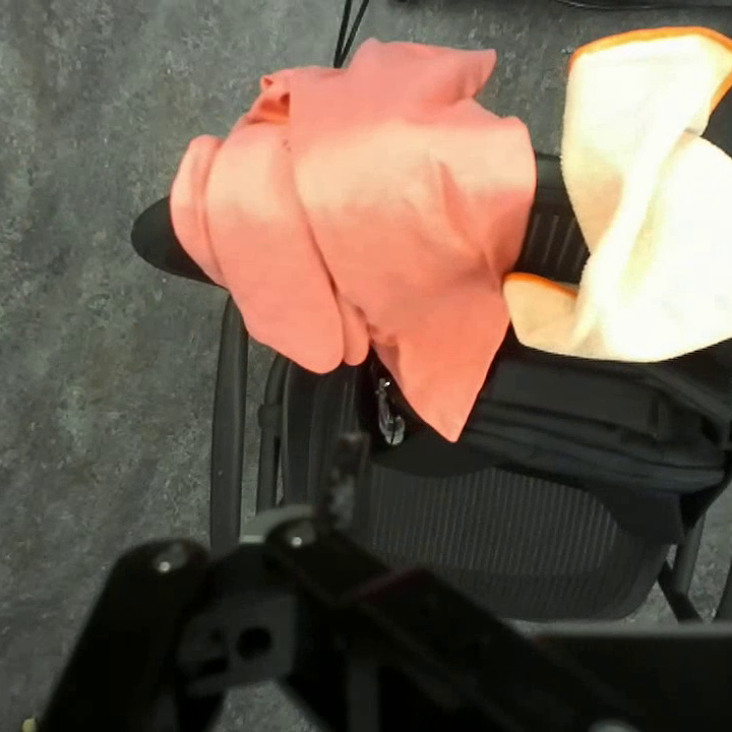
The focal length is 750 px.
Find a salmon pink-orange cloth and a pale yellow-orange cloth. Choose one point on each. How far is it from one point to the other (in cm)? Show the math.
Salmon pink-orange cloth: pixel (398, 204), depth ≈ 38.5 cm
Pale yellow-orange cloth: pixel (682, 244), depth ≈ 37.8 cm
Gap in the image plane ≈ 14.6 cm
Depth gap = 38.5 − 37.8 = 0.7 cm
Total distance = √(gap in the image plane² + depth gap²) = √(14.6² + 0.7²) = 14.6 cm
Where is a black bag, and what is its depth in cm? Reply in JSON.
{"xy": [611, 417], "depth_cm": 53.5}
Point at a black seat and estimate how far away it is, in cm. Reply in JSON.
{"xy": [499, 530], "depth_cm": 101.3}
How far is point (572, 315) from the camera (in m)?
0.383
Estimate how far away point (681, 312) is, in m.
0.393
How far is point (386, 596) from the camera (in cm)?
9.4
